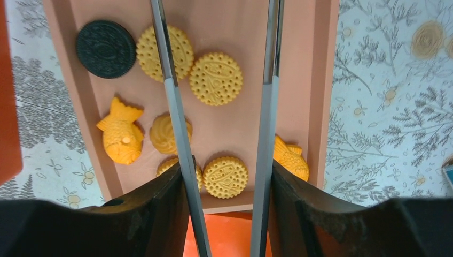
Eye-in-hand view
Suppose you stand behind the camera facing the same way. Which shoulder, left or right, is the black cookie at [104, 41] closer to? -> Left
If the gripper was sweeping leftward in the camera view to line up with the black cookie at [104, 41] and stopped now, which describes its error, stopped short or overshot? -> Stopped short
